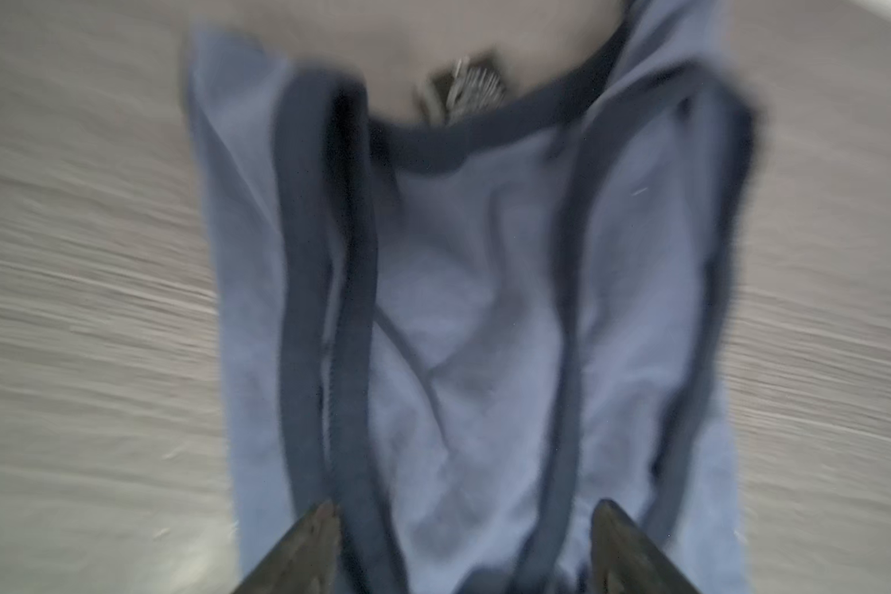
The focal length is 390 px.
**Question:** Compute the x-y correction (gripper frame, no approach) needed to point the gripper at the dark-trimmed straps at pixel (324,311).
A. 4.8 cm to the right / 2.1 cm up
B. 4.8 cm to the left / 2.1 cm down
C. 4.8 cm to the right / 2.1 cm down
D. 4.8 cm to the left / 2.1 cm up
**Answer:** D.

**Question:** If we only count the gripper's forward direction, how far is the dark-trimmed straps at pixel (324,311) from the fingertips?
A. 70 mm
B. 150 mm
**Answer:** A.

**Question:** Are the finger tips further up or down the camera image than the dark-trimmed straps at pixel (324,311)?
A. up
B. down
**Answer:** B.

